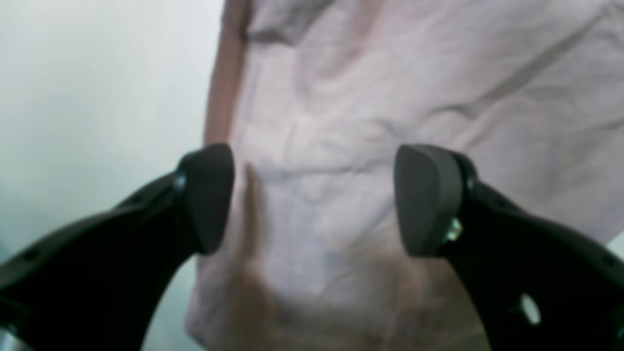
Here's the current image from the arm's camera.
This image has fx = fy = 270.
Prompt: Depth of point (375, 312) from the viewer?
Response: It's about 6.0 inches away.

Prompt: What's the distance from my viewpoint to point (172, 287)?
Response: Maybe 6.7 inches.

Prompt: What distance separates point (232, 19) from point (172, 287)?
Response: I get 6.4 inches.

